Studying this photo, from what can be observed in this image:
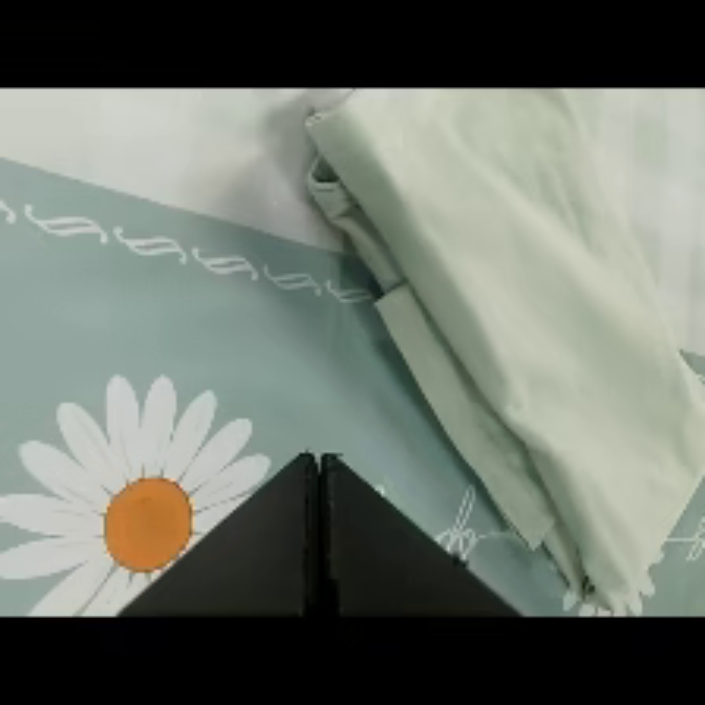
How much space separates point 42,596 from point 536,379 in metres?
0.260

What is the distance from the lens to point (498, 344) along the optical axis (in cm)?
38.2

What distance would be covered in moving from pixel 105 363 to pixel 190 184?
0.279 feet

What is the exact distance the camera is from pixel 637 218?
0.507m

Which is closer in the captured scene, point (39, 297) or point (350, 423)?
point (39, 297)

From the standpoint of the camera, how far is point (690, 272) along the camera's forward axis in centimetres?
54.3

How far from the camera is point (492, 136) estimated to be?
41.8cm

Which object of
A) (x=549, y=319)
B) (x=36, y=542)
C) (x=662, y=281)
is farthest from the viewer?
(x=662, y=281)

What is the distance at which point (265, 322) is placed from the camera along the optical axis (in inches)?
13.42

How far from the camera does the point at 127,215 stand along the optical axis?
305mm

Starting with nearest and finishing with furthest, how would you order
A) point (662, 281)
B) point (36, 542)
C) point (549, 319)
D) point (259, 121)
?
point (36, 542) → point (259, 121) → point (549, 319) → point (662, 281)

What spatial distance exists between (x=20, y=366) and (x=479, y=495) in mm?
250

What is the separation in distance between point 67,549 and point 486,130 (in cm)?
30.1

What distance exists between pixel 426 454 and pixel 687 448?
192 millimetres

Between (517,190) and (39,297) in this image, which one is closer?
(39,297)

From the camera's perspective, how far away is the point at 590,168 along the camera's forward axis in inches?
18.50

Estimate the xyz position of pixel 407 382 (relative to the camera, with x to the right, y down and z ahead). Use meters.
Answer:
(0.040, 0.009, 0.388)

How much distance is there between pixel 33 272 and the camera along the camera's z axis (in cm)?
28.3

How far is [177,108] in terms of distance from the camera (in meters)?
0.319

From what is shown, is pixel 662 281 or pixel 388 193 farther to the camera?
pixel 662 281

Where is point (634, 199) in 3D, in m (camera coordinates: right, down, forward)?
(0.205, -0.111, 0.506)

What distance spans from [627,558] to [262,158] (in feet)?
0.974

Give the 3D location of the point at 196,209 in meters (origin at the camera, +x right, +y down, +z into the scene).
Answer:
(-0.056, -0.066, 0.323)
